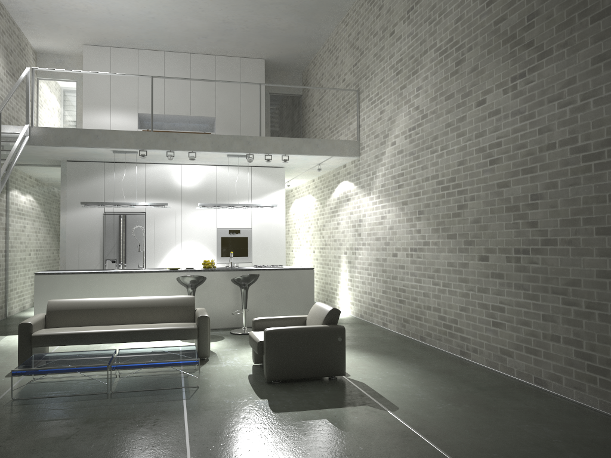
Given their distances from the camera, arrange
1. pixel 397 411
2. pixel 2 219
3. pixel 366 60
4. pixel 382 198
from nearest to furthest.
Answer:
1. pixel 397 411
2. pixel 382 198
3. pixel 366 60
4. pixel 2 219

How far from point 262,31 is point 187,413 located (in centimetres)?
919

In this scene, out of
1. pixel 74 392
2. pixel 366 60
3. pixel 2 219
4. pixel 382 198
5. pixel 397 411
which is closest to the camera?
pixel 397 411

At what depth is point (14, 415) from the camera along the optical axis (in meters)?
4.29

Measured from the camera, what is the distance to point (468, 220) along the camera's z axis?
620 cm

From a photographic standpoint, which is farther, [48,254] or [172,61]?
[172,61]

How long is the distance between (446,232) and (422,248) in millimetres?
681

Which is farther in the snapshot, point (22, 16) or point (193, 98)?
point (193, 98)

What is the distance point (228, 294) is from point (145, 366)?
3747 mm

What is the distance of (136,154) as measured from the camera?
915cm

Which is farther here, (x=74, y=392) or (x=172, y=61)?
(x=172, y=61)

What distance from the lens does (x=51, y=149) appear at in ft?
29.0

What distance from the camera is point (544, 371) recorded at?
4934 millimetres

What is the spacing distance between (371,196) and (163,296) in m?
4.06

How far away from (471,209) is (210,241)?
19.2 feet

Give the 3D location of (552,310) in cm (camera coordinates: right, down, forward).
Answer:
(225, 74, 484)

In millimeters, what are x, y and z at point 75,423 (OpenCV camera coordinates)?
(-1779, 1507, 4093)

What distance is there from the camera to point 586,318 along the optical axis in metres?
4.44

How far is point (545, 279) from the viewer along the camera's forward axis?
16.2 feet

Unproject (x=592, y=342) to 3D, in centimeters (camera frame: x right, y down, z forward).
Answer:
(237, 93, 437)

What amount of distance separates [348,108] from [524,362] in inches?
257

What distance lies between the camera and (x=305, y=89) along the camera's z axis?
13848 millimetres

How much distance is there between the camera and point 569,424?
400 cm
